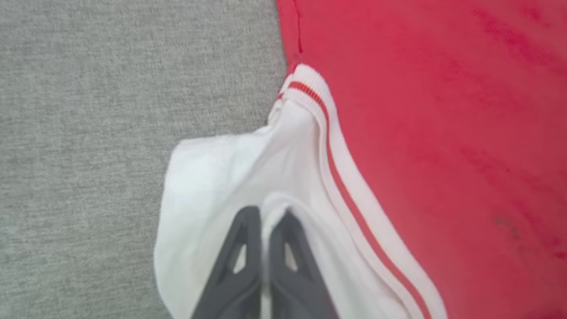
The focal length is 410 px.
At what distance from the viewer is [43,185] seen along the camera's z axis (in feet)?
0.469

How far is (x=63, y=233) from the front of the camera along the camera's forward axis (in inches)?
5.50

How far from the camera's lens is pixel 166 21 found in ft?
0.574

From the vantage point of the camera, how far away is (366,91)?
0.630 feet

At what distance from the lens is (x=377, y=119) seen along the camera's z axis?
0.618ft

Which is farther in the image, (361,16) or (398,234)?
(361,16)

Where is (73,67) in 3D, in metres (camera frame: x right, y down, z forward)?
(-0.081, -0.035, 0.159)

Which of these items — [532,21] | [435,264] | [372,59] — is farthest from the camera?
[532,21]

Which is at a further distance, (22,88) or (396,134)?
(396,134)

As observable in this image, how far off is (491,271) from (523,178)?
0.162ft

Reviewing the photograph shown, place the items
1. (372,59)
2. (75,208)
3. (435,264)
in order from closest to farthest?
1. (75,208)
2. (435,264)
3. (372,59)

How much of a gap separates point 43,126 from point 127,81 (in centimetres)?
3.5

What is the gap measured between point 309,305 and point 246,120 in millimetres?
106

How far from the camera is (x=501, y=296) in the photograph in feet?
0.556

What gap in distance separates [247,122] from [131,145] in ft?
0.149

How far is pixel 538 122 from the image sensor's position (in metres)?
0.206

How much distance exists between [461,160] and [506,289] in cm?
5.9

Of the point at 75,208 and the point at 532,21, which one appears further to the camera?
the point at 532,21

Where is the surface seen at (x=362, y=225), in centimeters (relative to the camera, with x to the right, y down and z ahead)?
(3.2, 2.7, 16.3)

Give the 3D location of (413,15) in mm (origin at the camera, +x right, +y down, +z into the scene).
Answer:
(66, -72, 212)

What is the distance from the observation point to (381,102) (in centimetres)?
19.2

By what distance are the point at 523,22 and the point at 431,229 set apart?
0.450 feet

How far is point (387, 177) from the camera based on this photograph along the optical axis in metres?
0.180
